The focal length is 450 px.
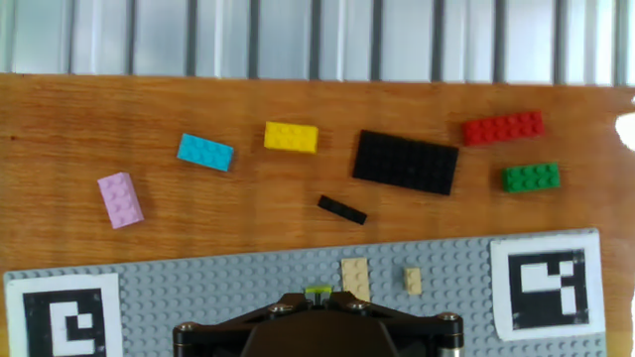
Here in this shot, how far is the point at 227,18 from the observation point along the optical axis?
0.285 m

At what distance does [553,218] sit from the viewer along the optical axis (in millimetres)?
292

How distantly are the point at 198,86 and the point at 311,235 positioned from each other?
0.120 meters

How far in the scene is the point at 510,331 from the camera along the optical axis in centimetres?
29.4

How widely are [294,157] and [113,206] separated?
0.384 feet

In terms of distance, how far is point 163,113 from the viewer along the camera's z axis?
11.31 inches

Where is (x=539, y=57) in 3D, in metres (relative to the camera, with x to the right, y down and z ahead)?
(0.139, -0.081, 0.287)

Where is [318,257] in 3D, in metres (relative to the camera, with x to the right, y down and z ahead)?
(-0.002, 0.047, 0.292)

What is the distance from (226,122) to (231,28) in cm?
5.9

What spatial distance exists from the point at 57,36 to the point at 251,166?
14.8 centimetres

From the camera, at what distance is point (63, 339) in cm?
29.5

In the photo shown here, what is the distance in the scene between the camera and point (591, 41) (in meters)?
0.286

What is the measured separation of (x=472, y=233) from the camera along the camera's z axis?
0.960 ft

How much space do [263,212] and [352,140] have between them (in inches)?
2.94

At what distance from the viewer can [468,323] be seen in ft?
0.967

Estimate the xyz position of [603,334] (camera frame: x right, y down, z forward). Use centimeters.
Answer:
(18.6, 9.9, 29.5)

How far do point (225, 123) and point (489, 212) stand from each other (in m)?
0.180

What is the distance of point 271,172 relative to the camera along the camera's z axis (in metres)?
0.290
